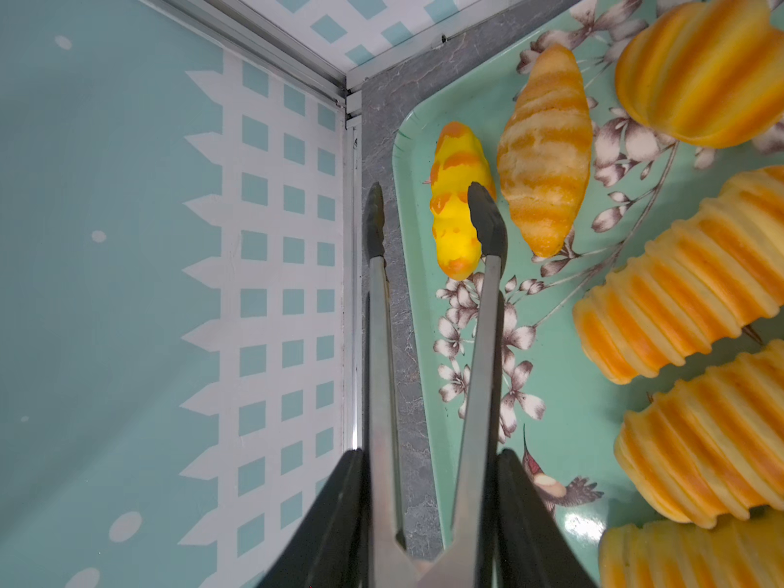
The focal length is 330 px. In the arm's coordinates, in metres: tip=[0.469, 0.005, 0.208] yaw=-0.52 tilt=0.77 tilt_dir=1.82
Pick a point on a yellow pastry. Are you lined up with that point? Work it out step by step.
Yellow pastry: at (736, 260)
Where the gripper would land if lowered straight down: (424, 474)
Gap right in the image: about 0.096 m
Gap up in the image: about 0.066 m
Image right, in the arm's axes = (cos(yaw), sin(yaw)) = (cos(-0.52), sin(-0.52)) = (0.868, -0.497)
Image up, in the arm's axes = (-sin(yaw), cos(yaw)) = (0.497, 0.868)
Move = gap right * image right + gap up * image up = 0.096 * (0.868, -0.497) + 0.066 * (0.497, 0.868) = (0.116, 0.010) m
Goal = tip + move = (0.469, 0.005) + (0.116, 0.010) = (0.585, 0.015) m
Distance to move = sqrt(0.116^2 + 0.010^2) = 0.116 m
Lined up (within 0.02 m)? 0.116 >= 0.02, so no
